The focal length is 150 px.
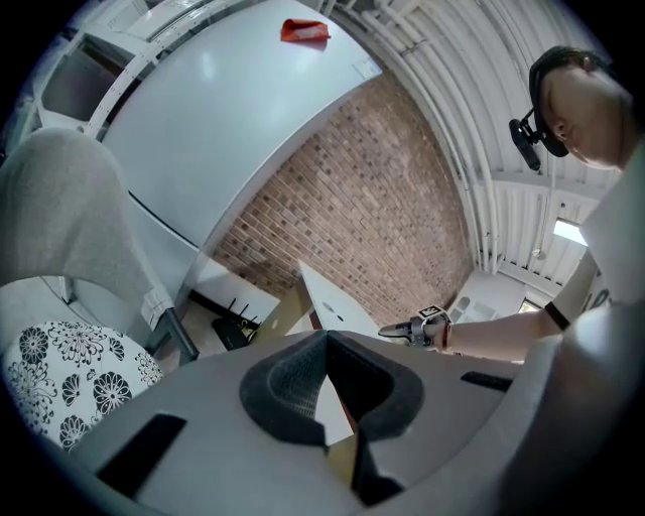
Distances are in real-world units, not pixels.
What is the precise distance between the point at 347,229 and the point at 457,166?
5.102 feet

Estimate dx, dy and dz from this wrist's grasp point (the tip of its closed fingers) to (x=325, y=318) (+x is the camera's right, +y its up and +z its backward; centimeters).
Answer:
(-1.1, -14.6, -34.5)

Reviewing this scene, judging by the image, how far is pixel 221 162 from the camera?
0.301 meters

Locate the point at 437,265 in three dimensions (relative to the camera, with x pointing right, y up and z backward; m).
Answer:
(1.496, -0.136, -1.767)

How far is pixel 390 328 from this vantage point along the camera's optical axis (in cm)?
39.4

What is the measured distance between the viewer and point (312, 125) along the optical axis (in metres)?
0.468

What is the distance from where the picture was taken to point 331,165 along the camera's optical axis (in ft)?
3.160

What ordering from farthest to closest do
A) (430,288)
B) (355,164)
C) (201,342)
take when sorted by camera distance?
(430,288)
(355,164)
(201,342)

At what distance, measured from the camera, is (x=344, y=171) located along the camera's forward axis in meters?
1.005

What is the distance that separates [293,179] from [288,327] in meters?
0.882

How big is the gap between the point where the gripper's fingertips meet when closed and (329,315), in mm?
422

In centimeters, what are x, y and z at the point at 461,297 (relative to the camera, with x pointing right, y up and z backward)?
(241.8, -76.2, -214.5)

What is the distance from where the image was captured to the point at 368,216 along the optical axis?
1185 millimetres

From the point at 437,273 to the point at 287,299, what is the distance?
6.598 ft

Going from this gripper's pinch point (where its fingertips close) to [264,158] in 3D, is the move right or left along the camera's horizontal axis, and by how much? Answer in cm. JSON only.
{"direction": "left", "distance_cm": 16.5}

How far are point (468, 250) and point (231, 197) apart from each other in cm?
312.7

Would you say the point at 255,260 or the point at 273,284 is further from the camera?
the point at 273,284

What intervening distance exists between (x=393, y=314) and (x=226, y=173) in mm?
2053

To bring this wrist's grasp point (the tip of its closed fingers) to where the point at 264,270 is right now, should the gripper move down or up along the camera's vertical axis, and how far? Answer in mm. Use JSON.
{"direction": "down", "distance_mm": 57}

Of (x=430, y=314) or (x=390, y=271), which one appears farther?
(x=390, y=271)

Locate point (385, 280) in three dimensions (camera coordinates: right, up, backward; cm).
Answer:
(61.2, -26.0, -149.4)

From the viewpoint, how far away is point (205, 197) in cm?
31.6

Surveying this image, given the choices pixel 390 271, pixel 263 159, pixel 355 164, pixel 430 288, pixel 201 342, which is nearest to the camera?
pixel 263 159

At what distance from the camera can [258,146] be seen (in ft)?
1.047

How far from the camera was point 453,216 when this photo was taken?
62.22 inches

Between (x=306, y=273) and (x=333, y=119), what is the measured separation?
1055mm

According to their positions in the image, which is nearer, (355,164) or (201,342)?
(201,342)
